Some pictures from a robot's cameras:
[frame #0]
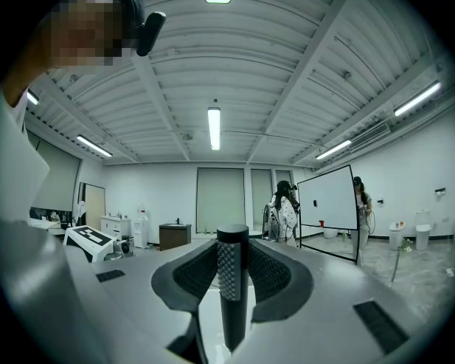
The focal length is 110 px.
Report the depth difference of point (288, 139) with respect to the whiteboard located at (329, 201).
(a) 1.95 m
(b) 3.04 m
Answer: (a) 1.95 m
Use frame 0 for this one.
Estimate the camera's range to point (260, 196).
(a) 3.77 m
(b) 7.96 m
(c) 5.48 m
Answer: (c) 5.48 m
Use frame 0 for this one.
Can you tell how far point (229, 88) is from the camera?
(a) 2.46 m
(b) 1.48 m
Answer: (a) 2.46 m
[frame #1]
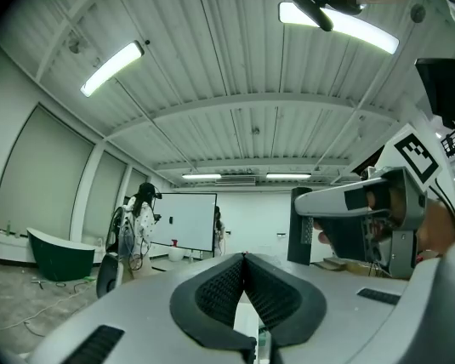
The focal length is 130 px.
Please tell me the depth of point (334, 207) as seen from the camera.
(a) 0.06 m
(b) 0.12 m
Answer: (b) 0.12 m
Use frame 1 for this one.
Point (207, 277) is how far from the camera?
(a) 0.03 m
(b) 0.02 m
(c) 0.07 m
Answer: (c) 0.07 m
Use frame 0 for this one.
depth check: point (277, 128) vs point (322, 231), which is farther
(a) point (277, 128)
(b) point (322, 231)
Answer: (b) point (322, 231)
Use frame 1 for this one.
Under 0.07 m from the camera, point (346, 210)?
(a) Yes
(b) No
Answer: (b) No
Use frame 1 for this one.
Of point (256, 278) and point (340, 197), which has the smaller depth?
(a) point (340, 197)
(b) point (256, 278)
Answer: (b) point (256, 278)
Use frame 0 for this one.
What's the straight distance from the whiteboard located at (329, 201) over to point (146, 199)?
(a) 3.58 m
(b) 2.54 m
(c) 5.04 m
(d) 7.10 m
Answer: (d) 7.10 m
